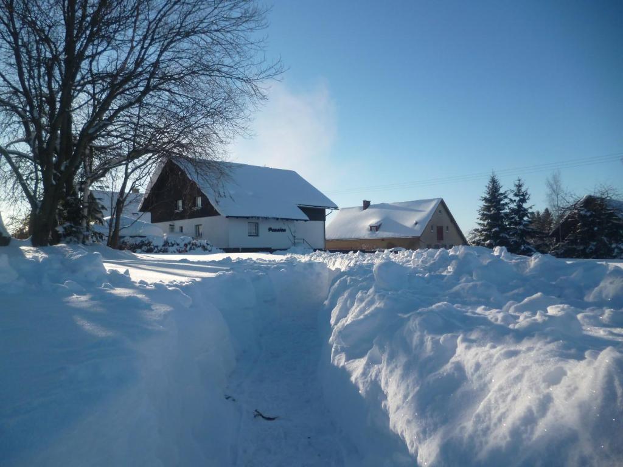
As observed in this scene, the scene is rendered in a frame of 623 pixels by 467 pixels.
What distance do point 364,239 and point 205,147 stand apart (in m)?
30.2

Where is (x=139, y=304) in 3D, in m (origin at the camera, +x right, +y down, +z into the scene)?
(-1.76, 0.73, 4.28)

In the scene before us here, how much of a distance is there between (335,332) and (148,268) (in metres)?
5.32

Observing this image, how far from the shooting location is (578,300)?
176 inches

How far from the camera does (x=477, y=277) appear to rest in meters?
5.32

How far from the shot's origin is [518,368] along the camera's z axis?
96.0 inches

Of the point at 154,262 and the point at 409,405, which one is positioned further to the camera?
the point at 154,262

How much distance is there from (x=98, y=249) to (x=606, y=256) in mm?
23954

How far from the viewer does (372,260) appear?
973cm

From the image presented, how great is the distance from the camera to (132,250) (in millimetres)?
21812

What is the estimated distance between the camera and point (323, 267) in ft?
37.1

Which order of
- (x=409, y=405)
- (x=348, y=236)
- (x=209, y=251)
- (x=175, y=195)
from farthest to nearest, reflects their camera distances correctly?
1. (x=348, y=236)
2. (x=175, y=195)
3. (x=209, y=251)
4. (x=409, y=405)

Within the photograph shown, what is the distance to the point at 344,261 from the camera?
33.3 feet

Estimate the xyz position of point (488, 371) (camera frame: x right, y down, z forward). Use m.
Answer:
(1.10, 0.86, 2.61)

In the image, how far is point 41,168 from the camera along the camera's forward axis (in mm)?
10430

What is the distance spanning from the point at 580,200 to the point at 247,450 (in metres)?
26.5

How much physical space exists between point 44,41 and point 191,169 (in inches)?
229

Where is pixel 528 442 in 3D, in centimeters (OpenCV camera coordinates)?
(106, 102, 204)

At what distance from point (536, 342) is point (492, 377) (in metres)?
0.42

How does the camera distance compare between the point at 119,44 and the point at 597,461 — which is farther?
the point at 119,44

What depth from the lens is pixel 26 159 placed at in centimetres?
1061

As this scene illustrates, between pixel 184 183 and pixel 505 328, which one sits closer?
pixel 505 328

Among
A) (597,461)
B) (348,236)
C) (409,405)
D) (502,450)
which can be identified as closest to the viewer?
(597,461)
